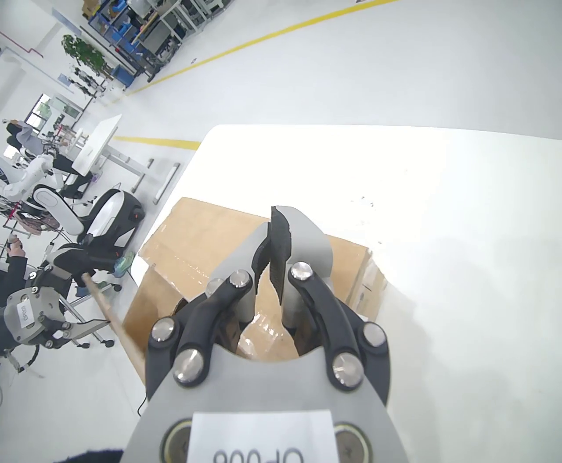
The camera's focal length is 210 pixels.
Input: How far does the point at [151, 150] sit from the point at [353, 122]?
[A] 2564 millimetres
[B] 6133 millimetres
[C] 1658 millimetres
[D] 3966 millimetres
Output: A
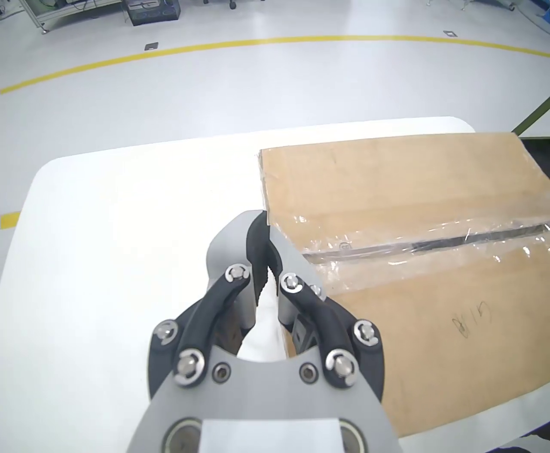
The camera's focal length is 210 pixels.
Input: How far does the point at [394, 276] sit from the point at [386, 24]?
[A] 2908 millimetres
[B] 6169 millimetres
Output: A
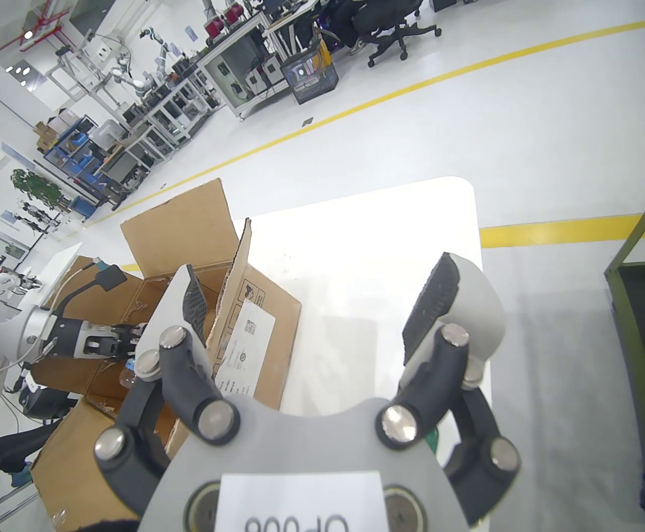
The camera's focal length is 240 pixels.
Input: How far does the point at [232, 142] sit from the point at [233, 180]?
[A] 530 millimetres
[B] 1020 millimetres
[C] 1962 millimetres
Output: B
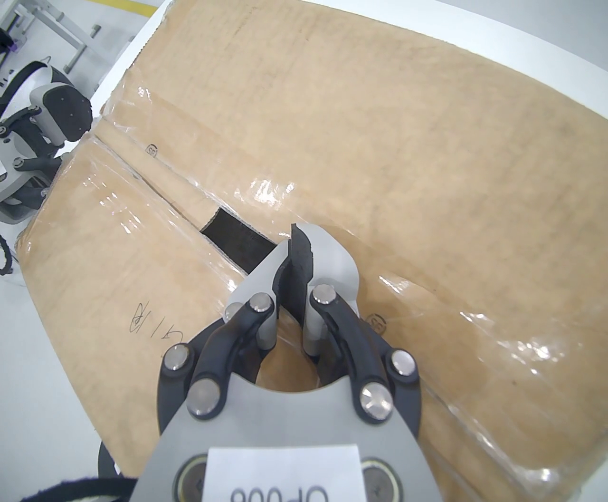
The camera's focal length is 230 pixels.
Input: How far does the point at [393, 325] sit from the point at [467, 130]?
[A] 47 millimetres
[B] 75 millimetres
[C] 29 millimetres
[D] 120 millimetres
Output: D
